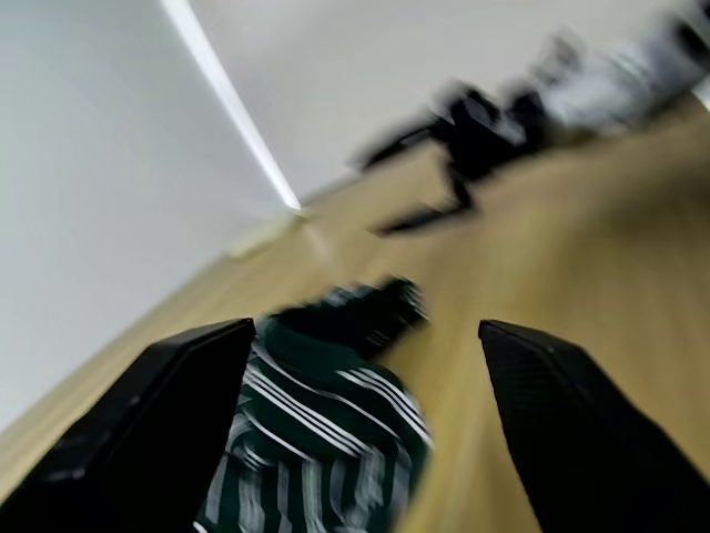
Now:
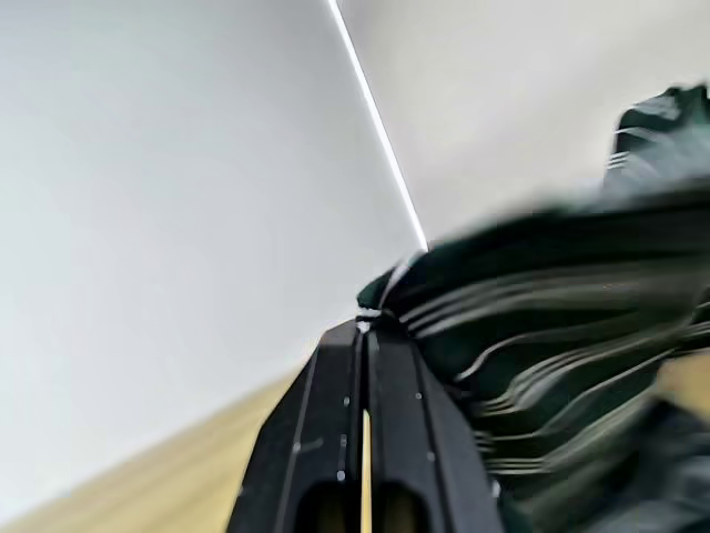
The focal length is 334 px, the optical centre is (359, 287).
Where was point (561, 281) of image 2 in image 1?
moved
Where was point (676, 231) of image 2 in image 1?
moved
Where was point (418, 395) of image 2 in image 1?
on the gripper
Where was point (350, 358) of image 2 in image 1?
on the gripper
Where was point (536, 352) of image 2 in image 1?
moved
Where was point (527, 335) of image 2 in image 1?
moved
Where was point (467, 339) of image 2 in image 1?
moved
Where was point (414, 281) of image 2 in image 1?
moved
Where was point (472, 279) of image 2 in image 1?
moved
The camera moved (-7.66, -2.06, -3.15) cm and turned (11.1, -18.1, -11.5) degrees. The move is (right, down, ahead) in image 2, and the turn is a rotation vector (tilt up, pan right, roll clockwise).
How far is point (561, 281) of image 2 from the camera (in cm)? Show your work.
Match in image 1: it moved, so can't triangulate
Depth by eye ≈ 8.3 cm
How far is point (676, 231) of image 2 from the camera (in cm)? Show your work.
Match in image 1: it moved, so can't triangulate
Depth by eye ≈ 8.6 cm
